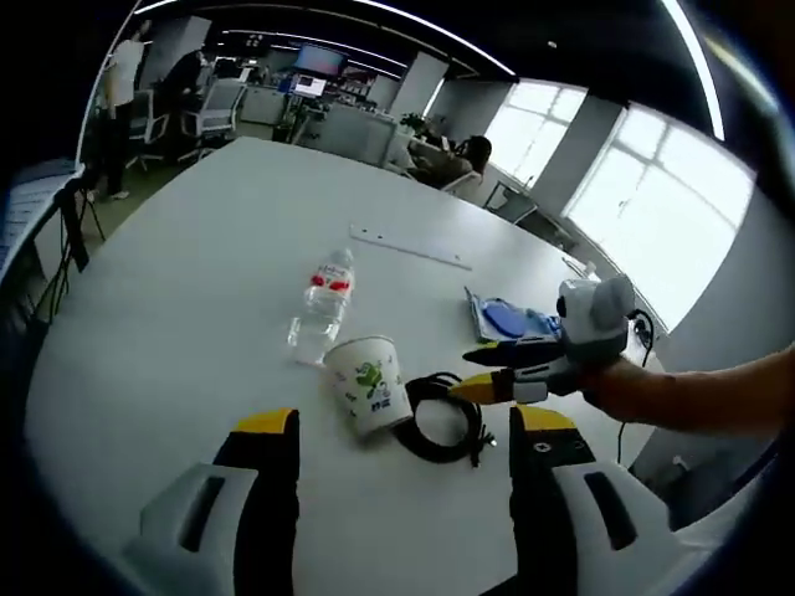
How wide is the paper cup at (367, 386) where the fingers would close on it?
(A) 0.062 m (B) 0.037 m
A
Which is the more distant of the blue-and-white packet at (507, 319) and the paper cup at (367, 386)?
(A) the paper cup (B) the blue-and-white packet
B
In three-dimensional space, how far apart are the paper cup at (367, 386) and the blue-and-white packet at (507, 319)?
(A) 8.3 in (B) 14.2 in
B
